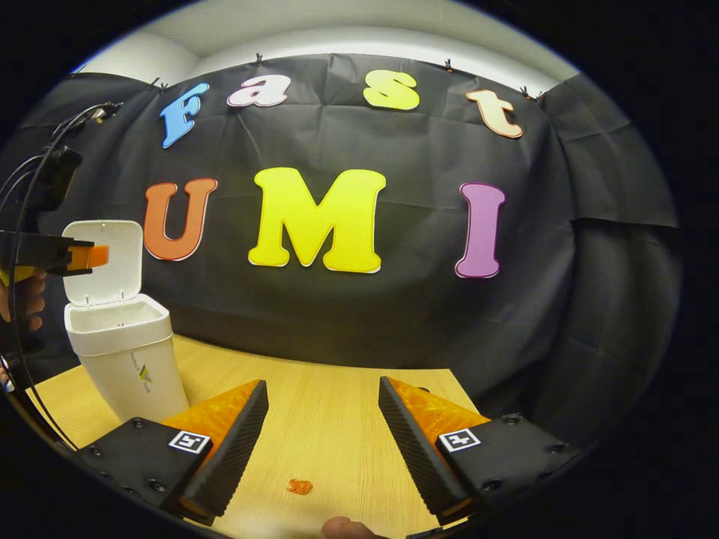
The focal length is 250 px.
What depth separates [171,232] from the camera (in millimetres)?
603

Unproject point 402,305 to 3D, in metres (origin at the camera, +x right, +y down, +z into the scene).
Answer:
(0.119, 0.108, 0.638)

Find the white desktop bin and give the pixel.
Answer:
(126, 359)

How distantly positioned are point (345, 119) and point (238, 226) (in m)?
0.501

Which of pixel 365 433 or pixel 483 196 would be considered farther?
pixel 483 196

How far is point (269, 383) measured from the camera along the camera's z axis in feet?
1.754

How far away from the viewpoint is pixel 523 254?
2.009ft

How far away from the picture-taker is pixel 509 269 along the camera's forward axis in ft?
2.032

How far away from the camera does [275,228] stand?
0.611 metres

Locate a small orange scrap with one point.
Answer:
(299, 487)

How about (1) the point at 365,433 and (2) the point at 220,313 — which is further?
(2) the point at 220,313

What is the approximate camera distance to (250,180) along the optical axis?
60.4cm

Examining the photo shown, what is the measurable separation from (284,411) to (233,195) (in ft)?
2.217

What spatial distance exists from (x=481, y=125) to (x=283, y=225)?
77.3 cm

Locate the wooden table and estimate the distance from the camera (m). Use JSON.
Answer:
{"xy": [331, 427], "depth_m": 0.409}

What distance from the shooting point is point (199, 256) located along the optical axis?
24.12 inches

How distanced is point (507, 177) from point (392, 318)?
615mm

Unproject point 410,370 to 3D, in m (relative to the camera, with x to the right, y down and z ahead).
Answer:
(0.169, 0.357, 0.681)

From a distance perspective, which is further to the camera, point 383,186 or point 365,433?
point 383,186

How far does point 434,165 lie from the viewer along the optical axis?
1.992ft
